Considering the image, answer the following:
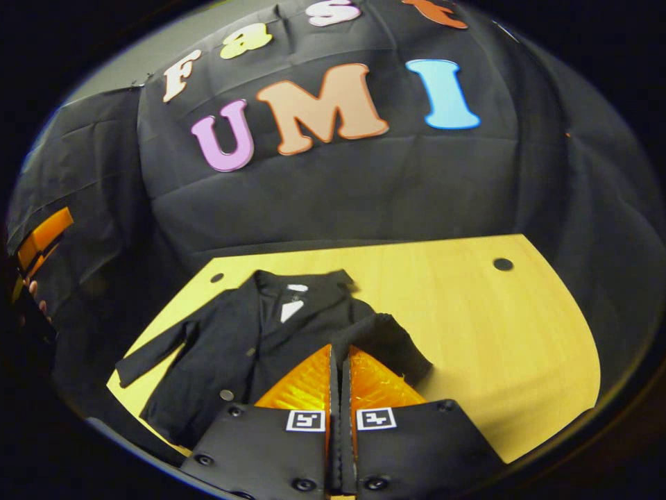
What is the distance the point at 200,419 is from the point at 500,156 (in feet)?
3.216

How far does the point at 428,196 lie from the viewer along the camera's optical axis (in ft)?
2.024

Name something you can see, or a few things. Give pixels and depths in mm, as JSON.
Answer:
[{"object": "black jacket", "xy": [240, 346], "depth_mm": 376}]

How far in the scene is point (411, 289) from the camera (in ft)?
1.480

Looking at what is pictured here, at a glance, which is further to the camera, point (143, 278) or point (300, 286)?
point (143, 278)

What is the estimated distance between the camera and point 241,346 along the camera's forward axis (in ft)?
1.236

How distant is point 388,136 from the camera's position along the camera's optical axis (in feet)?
1.820

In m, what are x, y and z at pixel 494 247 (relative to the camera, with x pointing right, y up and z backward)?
(0.440, 0.020, -0.510)

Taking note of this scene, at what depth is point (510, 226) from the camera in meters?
0.577

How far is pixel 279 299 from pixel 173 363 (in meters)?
0.314

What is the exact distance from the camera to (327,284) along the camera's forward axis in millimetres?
489

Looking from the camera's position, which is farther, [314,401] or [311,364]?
[311,364]

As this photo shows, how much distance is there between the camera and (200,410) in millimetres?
241

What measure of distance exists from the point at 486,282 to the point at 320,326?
1.194ft

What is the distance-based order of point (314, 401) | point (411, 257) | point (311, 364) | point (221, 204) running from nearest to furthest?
point (314, 401), point (311, 364), point (411, 257), point (221, 204)

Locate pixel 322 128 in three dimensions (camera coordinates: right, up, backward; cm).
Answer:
(-2.8, 40.6, -58.2)

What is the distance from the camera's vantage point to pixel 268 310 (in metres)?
0.471

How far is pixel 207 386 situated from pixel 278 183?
666mm
